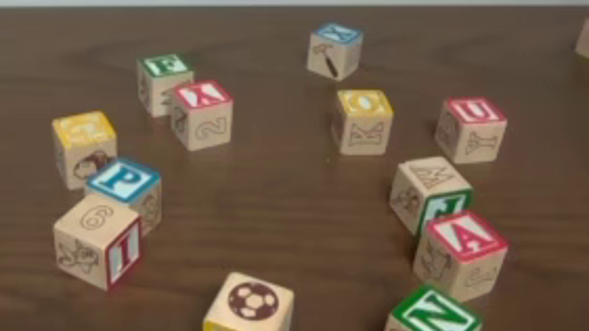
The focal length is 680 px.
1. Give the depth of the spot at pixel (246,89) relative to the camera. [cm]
About 49.2 centimeters.
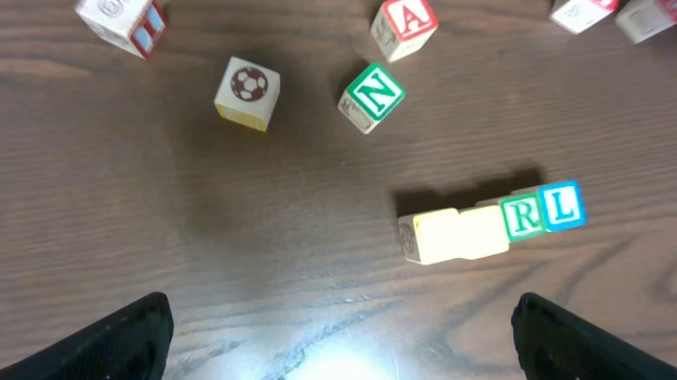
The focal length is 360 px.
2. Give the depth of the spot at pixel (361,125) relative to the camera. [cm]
About 23.8 centimeters.
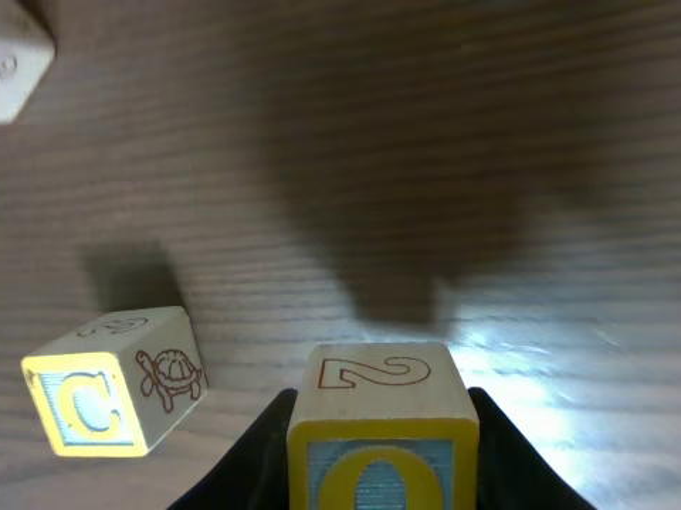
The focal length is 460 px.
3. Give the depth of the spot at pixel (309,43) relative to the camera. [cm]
About 11.1 centimeters.
